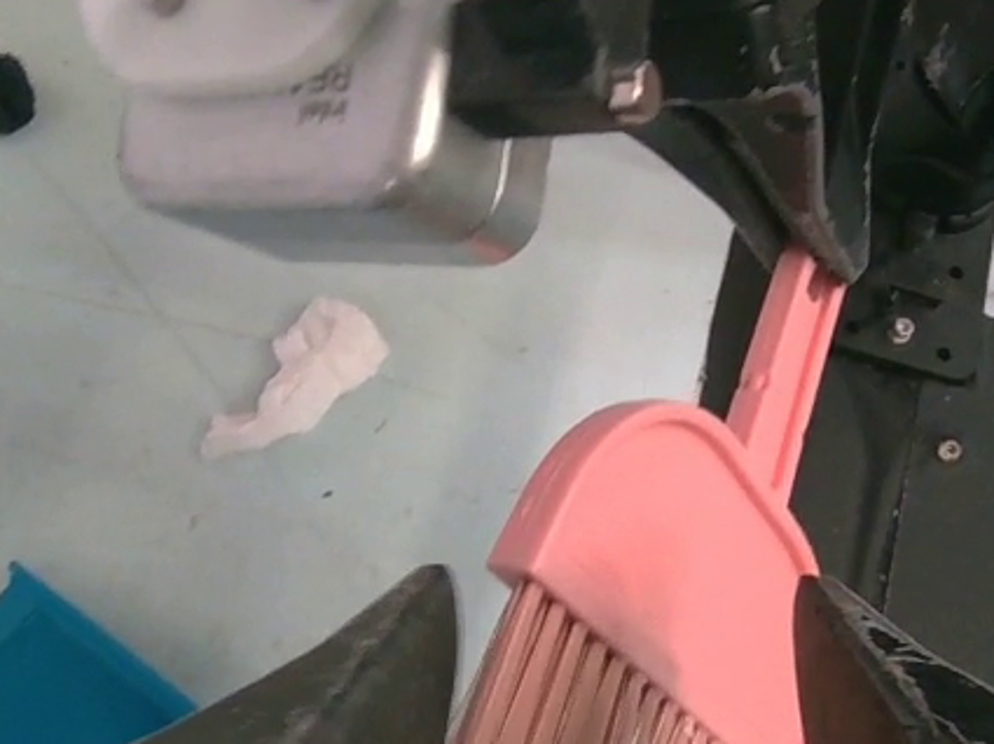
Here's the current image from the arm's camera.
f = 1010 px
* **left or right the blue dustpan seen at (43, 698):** left
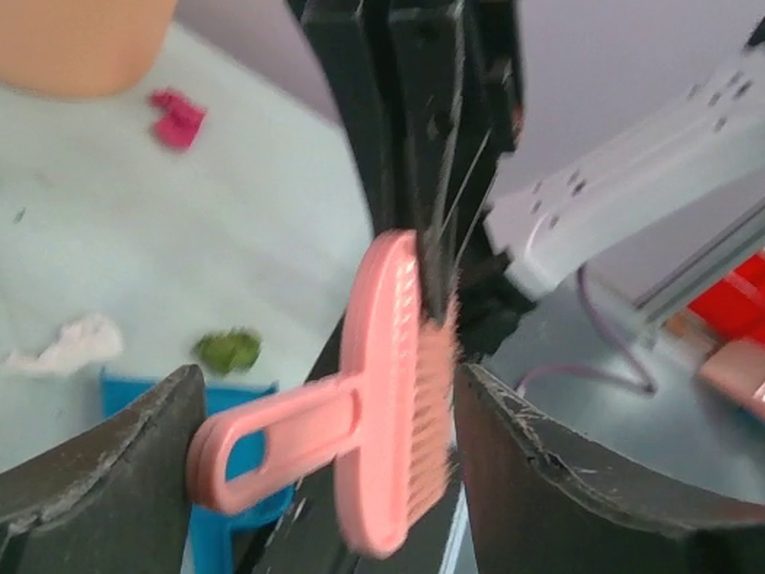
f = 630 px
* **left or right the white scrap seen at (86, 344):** left
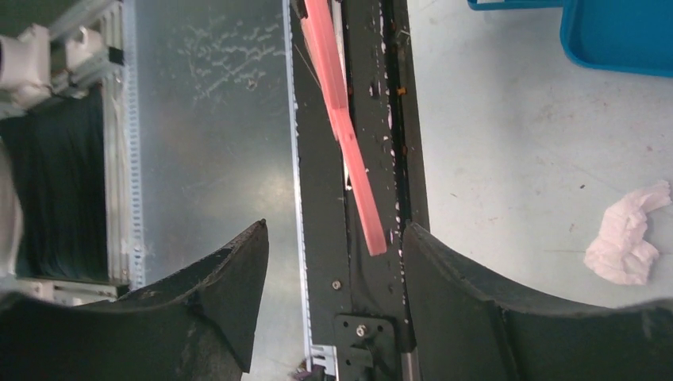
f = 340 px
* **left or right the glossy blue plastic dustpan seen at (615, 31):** right
